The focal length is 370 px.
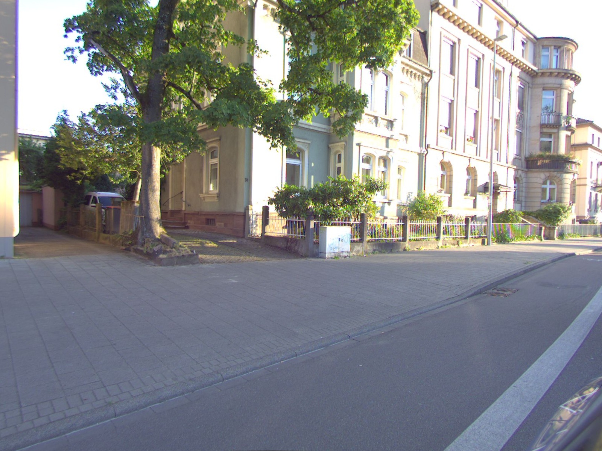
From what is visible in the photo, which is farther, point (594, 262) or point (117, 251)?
point (594, 262)

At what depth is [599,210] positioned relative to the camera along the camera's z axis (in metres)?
49.4

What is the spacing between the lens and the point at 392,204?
60.3ft

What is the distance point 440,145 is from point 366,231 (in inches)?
447

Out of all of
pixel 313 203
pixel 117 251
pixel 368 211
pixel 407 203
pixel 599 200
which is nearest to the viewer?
pixel 117 251

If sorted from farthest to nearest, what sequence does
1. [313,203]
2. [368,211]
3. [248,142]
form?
[368,211], [248,142], [313,203]

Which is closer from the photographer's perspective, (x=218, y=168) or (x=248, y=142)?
(x=248, y=142)

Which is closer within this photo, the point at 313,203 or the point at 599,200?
the point at 313,203

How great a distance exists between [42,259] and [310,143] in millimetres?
11288

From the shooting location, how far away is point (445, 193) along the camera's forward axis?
24406 mm

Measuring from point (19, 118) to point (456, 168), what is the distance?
23607 millimetres

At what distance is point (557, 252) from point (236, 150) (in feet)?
46.2

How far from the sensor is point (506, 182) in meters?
30.5

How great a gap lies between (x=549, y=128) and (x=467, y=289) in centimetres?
3201

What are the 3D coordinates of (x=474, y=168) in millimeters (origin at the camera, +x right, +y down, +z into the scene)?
(12162, -3841, 27318)

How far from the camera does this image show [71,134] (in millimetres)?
11628

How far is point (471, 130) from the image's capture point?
2672 centimetres

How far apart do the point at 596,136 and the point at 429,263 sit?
49.8m

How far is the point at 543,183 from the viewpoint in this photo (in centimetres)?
3316

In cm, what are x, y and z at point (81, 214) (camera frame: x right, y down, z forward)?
(-955, -45, 1552)

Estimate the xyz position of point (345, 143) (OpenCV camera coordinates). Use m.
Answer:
(1.89, -3.46, 16.49)

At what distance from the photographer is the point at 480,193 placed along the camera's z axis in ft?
90.3

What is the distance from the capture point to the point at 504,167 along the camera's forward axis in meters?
30.1
